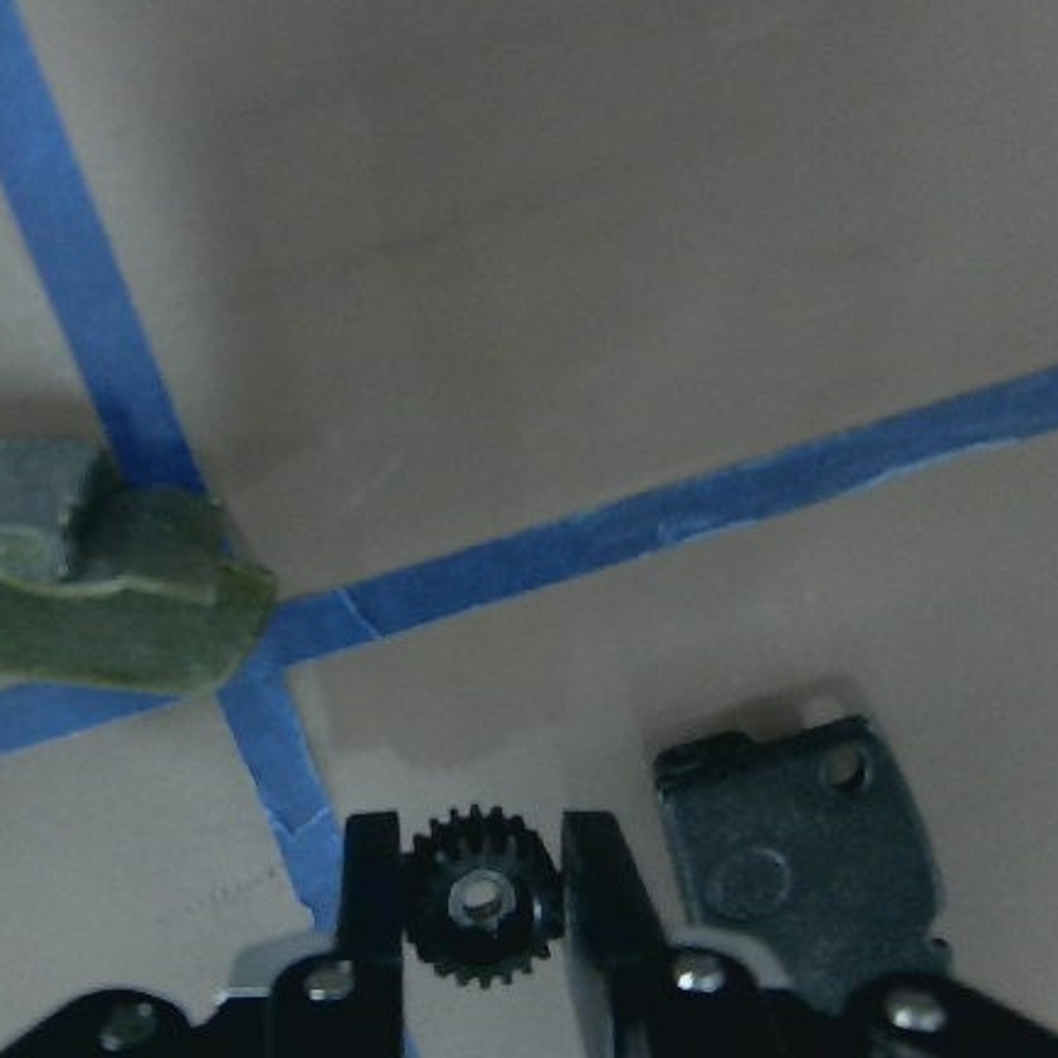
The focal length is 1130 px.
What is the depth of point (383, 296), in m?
0.15
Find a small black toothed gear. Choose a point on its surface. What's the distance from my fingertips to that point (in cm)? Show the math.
Where the fingertips would meet: at (479, 881), depth ≈ 16.0 cm
Small black toothed gear: at (479, 930), depth ≈ 15.2 cm
Ahead = object depth − fingertip depth = 15.2 − 16.0 = -0.8 cm
Right of the fingertips ≈ -0.1 cm
Down from the fingertips ≈ 0.3 cm
Distance = √(ahead² + right² + down²) = √((-0.8)² + (-0.1)² + 0.3²) = 0.9 cm
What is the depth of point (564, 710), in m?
0.17
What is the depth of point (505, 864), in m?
0.15
